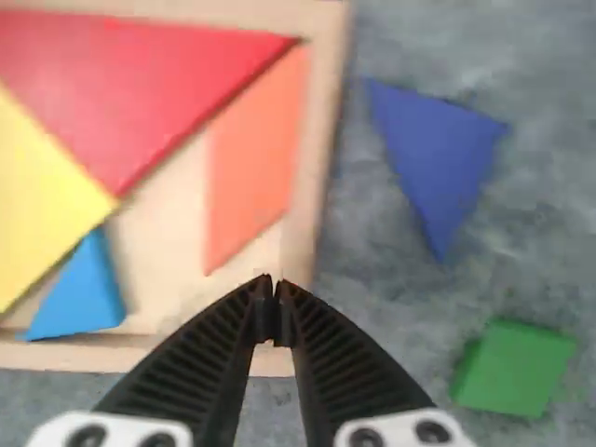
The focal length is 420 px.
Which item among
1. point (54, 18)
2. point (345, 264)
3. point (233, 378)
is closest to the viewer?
point (233, 378)

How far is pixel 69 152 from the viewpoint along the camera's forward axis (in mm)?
134

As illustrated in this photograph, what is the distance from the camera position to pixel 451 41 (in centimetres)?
13.2

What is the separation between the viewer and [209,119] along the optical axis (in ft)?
0.446

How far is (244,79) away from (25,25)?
6.5 centimetres

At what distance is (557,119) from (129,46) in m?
0.138

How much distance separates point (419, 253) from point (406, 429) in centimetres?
8.9

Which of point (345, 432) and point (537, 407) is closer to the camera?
point (345, 432)

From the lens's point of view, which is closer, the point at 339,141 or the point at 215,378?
the point at 215,378

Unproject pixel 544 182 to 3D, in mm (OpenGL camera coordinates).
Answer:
(86, 13, -147)

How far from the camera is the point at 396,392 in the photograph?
0.276 ft

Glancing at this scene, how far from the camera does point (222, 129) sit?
13.6 centimetres

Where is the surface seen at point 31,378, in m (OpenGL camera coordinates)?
(-0.104, -0.063, -0.167)

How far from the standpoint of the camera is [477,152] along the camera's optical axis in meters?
0.136

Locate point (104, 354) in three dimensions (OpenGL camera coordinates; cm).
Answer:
(-6.9, -4.9, -15.4)

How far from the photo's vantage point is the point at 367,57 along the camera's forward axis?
0.438ft

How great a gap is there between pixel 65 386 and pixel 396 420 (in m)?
0.146

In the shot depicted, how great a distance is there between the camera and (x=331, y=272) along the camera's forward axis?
0.157 metres

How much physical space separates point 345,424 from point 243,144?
0.090 m

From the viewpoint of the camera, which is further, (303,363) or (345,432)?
(303,363)

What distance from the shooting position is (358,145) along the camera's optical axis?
0.142 metres

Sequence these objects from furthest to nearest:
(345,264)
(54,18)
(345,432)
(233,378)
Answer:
1. (345,264)
2. (54,18)
3. (233,378)
4. (345,432)

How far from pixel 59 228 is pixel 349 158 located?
100 millimetres
